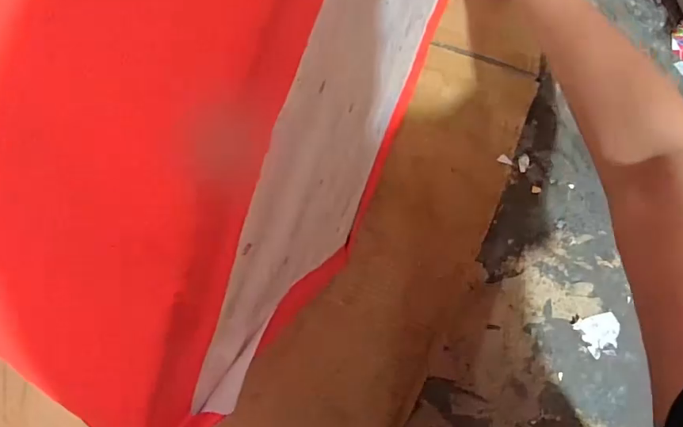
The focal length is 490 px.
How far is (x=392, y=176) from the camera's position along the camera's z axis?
1.557 ft

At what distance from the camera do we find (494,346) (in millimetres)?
462

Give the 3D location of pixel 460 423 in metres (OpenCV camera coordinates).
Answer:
(0.128, 0.223, 0.474)

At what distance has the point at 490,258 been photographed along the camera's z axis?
0.460m

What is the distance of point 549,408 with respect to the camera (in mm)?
453

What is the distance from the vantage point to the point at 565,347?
447 millimetres

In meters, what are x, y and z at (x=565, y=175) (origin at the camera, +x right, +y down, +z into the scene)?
(0.218, -0.039, 0.438)

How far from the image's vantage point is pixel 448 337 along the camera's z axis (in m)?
0.473

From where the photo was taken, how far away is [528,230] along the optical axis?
0.451 meters

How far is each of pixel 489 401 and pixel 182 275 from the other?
1.402ft

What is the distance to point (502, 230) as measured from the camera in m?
0.457

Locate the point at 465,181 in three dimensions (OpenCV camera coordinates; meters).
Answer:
(0.120, -0.032, 0.459)

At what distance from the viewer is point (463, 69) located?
0.452m

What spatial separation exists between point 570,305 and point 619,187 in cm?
21.8

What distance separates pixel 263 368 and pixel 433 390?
18.5 centimetres
